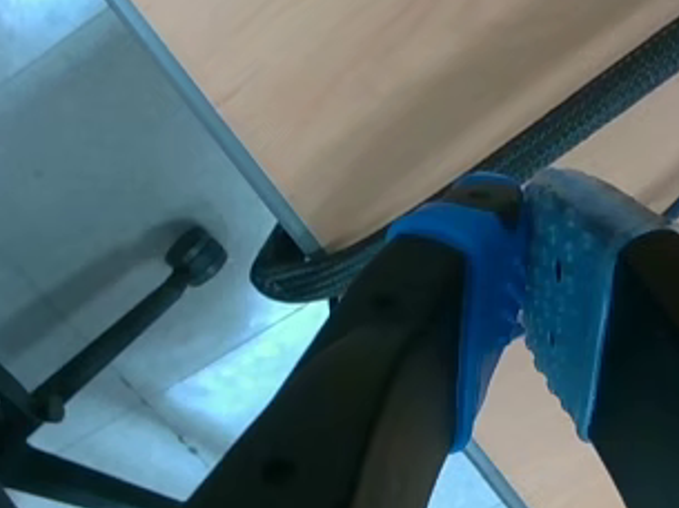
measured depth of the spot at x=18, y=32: 104 centimeters.
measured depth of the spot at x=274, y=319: 121 centimeters.
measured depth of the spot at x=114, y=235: 116 centimeters.
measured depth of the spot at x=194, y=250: 111 centimeters.
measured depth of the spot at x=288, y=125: 30 centimeters.
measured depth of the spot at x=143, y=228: 116 centimeters.
